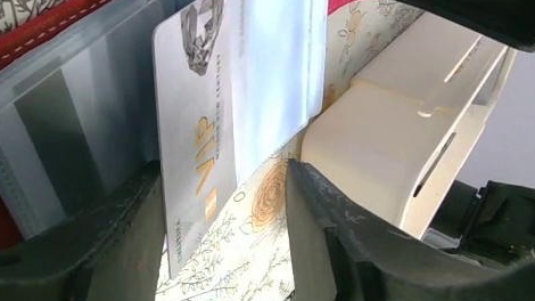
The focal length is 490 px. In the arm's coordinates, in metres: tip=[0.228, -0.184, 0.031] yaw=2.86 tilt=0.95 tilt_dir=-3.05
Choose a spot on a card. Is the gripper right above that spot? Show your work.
Card: pixel (198, 38)
Spot straight below the gripper: (207, 162)
Gap right in the picture ≈ -0.002 m
Gap up in the picture ≈ 0.042 m
Picture right, in the arm's axes = (cos(yaw), sin(yaw)) = (cos(2.86), sin(2.86)) = (-0.961, 0.278)
Picture up, in the arm's axes = (-sin(yaw), cos(yaw)) = (-0.278, -0.961)
Move = gap right × picture right + gap up × picture up = -0.002 × (-0.961, 0.278) + 0.042 × (-0.278, -0.961) = (-0.010, -0.041) m
Goal = tip + move = (0.228, -0.184) + (-0.010, -0.041) = (0.218, -0.225) m
Length of the move = √((-0.010)² + (-0.041)²) = 0.042 m
Lined up (within 0.02 m)? 0.042 ≥ 0.02, so no
